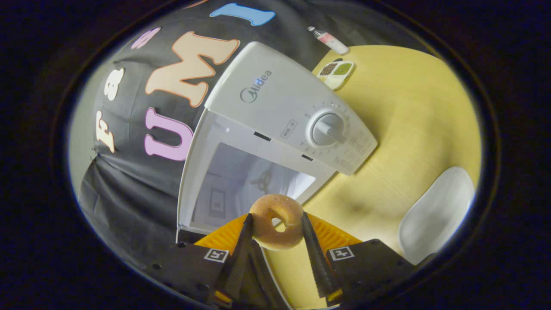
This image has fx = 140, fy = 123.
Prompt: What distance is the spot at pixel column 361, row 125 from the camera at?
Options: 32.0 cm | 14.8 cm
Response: 14.8 cm

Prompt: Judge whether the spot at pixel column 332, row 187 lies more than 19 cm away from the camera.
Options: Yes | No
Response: Yes

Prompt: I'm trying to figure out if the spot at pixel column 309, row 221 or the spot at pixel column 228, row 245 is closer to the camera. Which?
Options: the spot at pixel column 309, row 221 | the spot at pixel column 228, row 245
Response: the spot at pixel column 228, row 245

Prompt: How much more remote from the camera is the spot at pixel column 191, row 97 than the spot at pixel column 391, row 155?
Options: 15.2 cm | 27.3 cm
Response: 27.3 cm

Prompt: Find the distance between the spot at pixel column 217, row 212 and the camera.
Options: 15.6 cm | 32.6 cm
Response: 32.6 cm

